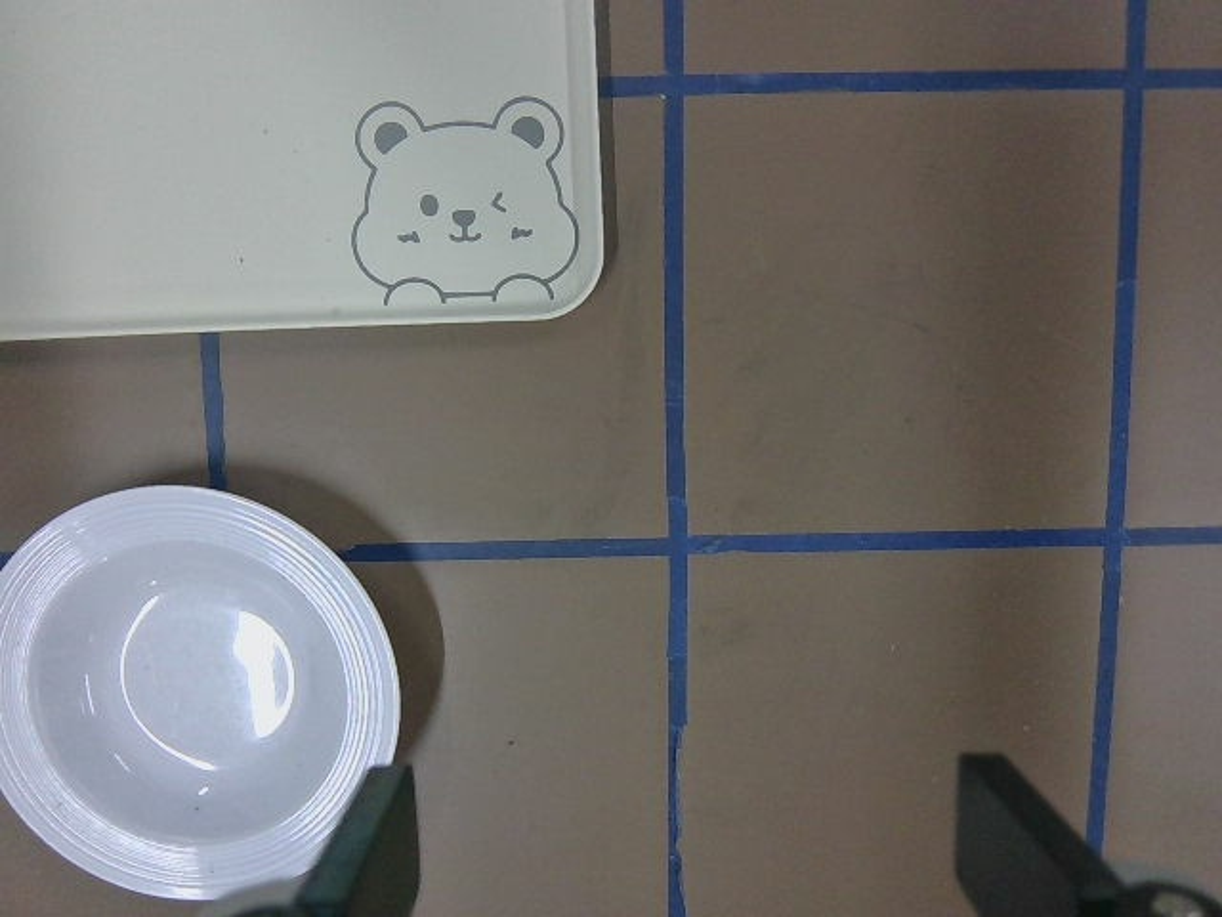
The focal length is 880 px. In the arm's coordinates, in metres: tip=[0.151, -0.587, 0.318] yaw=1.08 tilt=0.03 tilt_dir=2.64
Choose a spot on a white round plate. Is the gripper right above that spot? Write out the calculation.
White round plate: at (201, 679)
Going straight down, the gripper lands at: (639, 529)
Gap right in the picture ≈ -0.239 m
Gap up in the picture ≈ -0.078 m
Picture right, in the arm's axes = (cos(yaw), sin(yaw)) = (cos(1.08), sin(1.08)) = (0.471, 0.882)
Picture up, in the arm's axes = (-sin(yaw), cos(yaw)) = (-0.882, 0.471)
Move = gap right × picture right + gap up × picture up = -0.239 × (0.471, 0.882) + (-0.078) × (-0.882, 0.471) = (-0.044, -0.248) m
Goal = tip + move = (0.151, -0.587) + (-0.044, -0.248) = (0.107, -0.835) m
Length of the move = √((-0.044)² + (-0.248)²) = 0.252 m
Lined up (within 0.02 m)? 0.252 ≥ 0.02, so no
